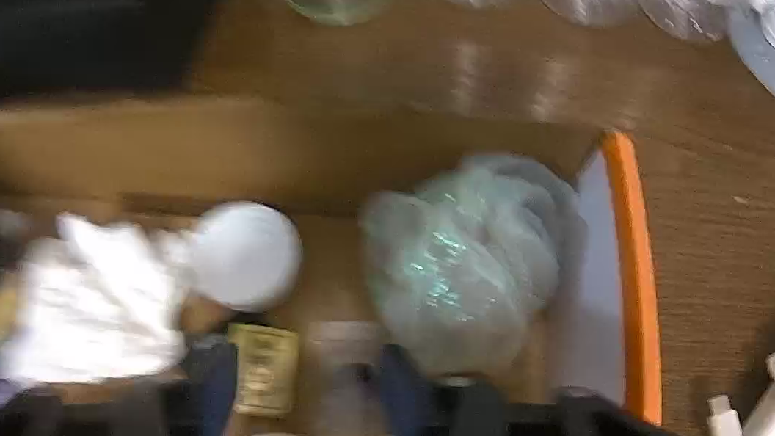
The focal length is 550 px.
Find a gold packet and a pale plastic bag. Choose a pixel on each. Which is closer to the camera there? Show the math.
Gold packet: at (266, 371), depth ≈ 18.8 cm
Pale plastic bag: at (464, 257), depth ≈ 14.4 cm
Compare the depths: 14.4 < 18.8
Answer: pale plastic bag
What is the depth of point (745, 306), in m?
0.17
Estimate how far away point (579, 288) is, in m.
0.16
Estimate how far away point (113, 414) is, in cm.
7.8
